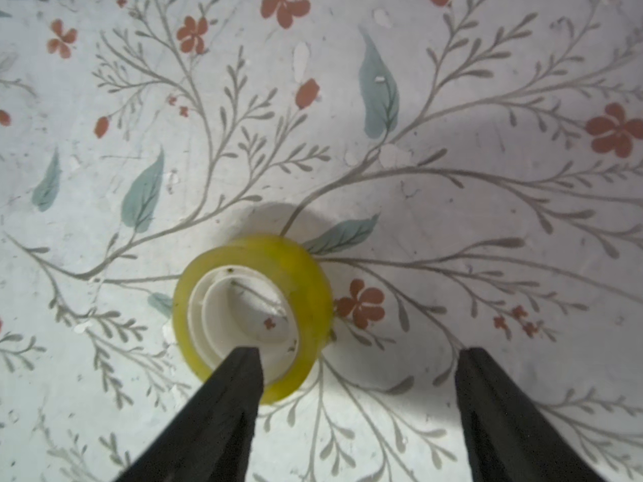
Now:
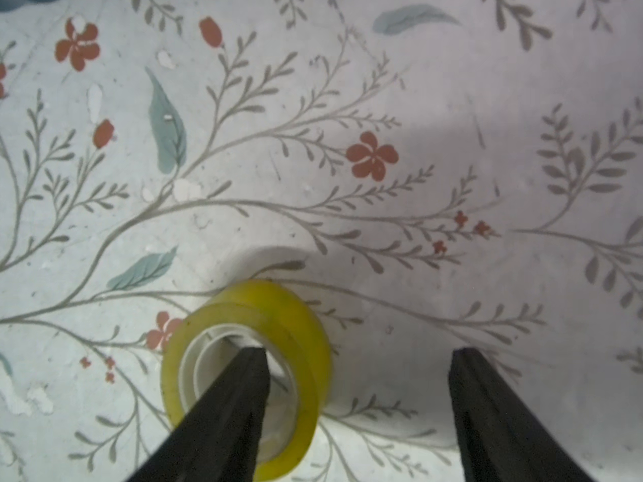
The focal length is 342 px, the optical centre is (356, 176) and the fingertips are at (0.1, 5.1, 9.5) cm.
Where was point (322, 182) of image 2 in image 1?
[554, 155]
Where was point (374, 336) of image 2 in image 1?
[601, 325]
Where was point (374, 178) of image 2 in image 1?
[618, 155]
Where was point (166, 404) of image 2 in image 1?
[352, 374]
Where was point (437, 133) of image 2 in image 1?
out of view
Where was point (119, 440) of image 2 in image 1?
[300, 404]
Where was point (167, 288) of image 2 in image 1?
[364, 256]
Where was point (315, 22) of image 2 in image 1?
out of view
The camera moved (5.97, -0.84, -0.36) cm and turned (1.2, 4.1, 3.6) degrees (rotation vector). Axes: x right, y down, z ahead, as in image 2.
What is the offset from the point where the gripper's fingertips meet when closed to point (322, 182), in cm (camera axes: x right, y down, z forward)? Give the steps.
In image 1: (554, 155)
Lens distortion: small
Without the rotation = (554, 155) rotated by (-1.2, -4.1, -3.6) degrees = (521, 152)
Parallax in x = 521 - 322 = 199 px
Pixels from centre = 521 - 356 = 165 px
Depth = (focal length * move right - pixels from centre * move ahead) / parallax = (342 * 5.97 - 165 * (-0.36)) / 199 = (2041.74 - (-59.4)) / 199 = 2101.14 / 199 = 10.6 cm
Right of the camera = (x - centre x) * depth / focal length = (322 - 356) * 10.6 / 342 = -1.1 cm
Down from the camera = (y - centre y) * depth / focal length = (182 - 176) * 10.6 / 342 = 0.2 cm
Offset = (right, down, depth) - fingertips = (-1.1, 0.2, 10.6) - (0.1, 5.1, 9.5) = (-1.2, -4.9, 1.1) cm
Between the fingers? no
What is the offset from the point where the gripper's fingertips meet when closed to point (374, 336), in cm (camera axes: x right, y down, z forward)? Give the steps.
In image 1: (601, 325)
Lens distortion: small
Without the rotation = (601, 325) rotated by (-1.2, -4.1, -3.6) degrees = (576, 312)
Parallax in x = 576 - 374 = 202 px
Pixels from centre = 576 - 356 = 220 px
Depth = (focal length * move right - pixels from centre * move ahead) / parallax = (342 * 5.97 - 220 * (-0.36)) / 202 = (2041.74 - (-79.2)) / 202 = 2120.94 / 202 = 10.5 cm
Right of the camera ~ 0.6 cm
Down from the camera ~ 4.6 cm
Offset = (right, down, depth) - fingertips = (0.6, 4.6, 10.5) - (0.1, 5.1, 9.5) = (0.5, -0.5, 1.0) cm
Between the fingers? maybe
